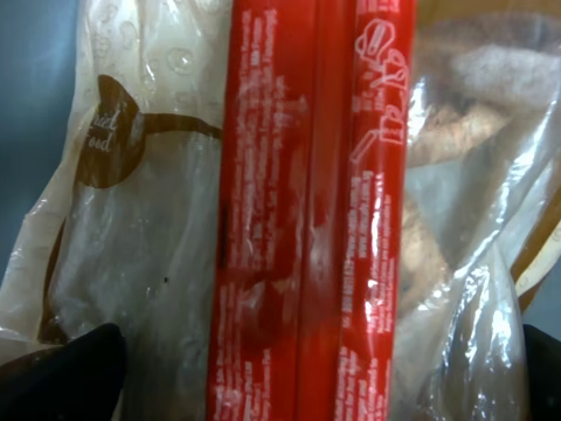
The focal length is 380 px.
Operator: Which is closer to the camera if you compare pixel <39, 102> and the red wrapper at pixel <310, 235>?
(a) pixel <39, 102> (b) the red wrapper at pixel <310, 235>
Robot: b
